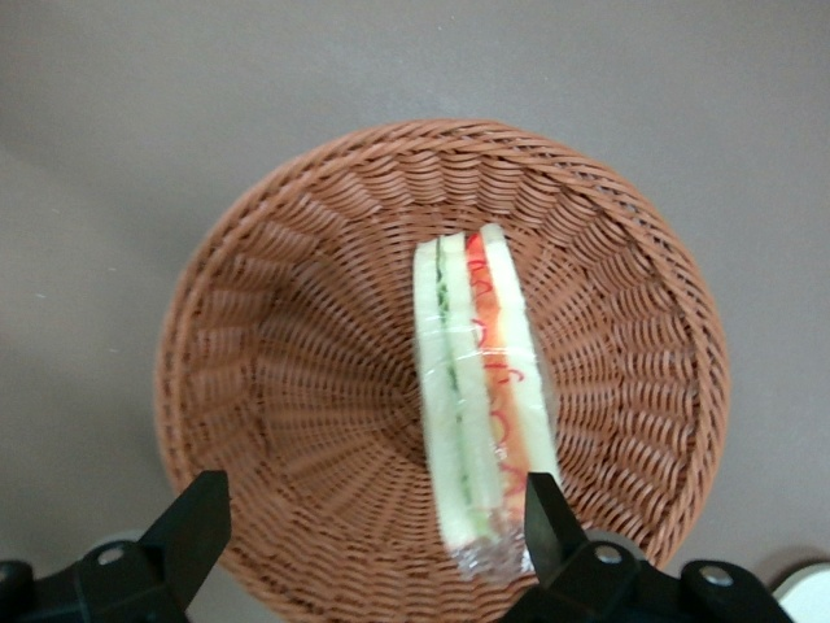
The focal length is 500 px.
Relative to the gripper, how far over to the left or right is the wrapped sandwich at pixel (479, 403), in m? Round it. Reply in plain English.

The lateral shift required before the jaws line up with the wrapped sandwich at pixel (479, 403) is 0.04 meters right.

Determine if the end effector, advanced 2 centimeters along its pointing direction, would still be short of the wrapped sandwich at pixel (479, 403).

yes

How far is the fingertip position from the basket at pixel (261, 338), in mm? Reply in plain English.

The distance from the fingertips to the basket at pixel (261, 338) is 161 millimeters.

